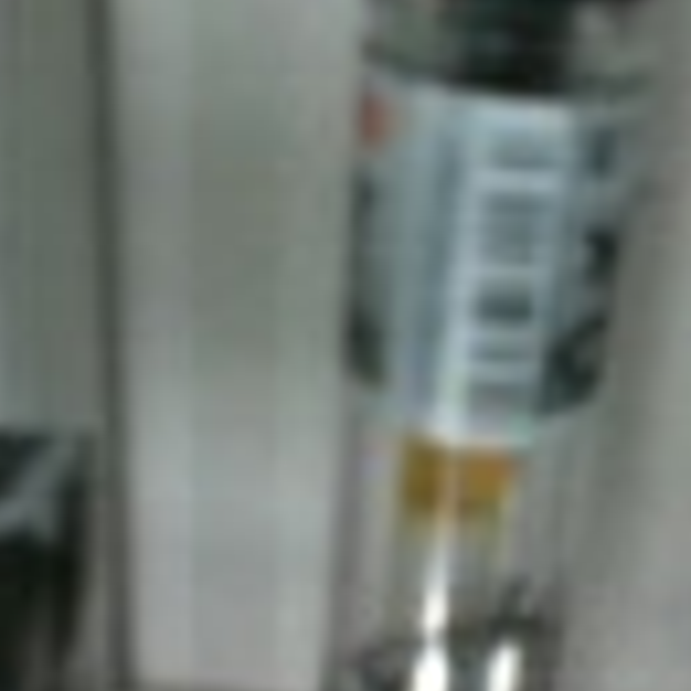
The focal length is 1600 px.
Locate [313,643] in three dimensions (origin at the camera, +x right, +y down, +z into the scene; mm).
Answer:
(-2, 21, 114)

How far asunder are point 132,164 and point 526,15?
1.33 inches

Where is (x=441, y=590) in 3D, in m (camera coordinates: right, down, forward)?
(0.005, 0.013, 0.084)

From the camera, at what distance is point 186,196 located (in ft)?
0.325

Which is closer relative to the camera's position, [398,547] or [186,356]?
[398,547]

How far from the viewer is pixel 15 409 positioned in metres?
0.091

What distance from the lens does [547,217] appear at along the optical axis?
7.7 cm

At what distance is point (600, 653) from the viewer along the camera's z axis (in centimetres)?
11.1

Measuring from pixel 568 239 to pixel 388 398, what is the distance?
12 millimetres

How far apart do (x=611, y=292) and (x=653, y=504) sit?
2.8 cm

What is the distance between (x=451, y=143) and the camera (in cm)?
7.5

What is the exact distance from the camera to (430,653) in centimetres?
8.5

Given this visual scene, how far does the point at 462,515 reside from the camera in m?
0.082

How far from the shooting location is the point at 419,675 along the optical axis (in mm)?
86

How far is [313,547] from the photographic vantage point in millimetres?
110

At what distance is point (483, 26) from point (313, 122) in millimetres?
24

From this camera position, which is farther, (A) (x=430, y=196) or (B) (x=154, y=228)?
(B) (x=154, y=228)

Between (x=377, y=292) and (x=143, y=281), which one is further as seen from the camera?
(x=143, y=281)

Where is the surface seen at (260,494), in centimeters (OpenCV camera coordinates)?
(-0.6, 1.0, 10.9)
